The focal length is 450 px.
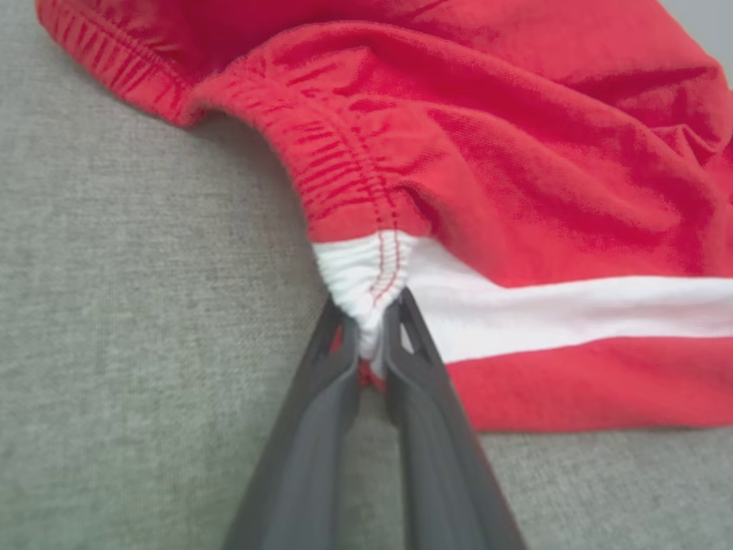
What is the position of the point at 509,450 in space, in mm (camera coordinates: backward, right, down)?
(-103, 33, 41)

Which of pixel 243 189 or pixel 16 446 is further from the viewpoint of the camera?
pixel 243 189

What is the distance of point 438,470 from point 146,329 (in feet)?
0.23

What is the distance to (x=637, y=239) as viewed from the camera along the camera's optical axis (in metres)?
0.13

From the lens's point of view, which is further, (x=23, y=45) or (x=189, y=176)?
(x=23, y=45)

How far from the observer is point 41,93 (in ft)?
0.44

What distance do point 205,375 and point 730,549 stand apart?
0.422 ft

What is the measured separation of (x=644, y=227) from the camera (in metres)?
0.13

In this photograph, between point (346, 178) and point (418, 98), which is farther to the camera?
point (418, 98)

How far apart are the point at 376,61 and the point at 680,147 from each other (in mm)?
108

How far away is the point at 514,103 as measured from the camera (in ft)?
0.43

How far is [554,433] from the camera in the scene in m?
0.11

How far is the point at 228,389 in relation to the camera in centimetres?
9.5

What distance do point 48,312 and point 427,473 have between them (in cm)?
8.5

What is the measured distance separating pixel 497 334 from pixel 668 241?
0.238 feet

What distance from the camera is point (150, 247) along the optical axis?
110mm

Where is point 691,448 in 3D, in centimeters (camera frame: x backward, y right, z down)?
(-11.3, 8.5, 4.6)

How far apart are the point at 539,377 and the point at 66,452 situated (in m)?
0.10

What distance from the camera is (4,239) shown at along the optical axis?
4.04 inches

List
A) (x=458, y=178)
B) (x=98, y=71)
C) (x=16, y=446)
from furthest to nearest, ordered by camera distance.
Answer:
(x=98, y=71)
(x=458, y=178)
(x=16, y=446)

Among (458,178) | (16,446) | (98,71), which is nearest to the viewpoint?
(16,446)

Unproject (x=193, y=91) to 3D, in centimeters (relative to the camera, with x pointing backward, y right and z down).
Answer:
(-12.8, -4.9, -5.3)

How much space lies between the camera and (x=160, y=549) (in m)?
0.08
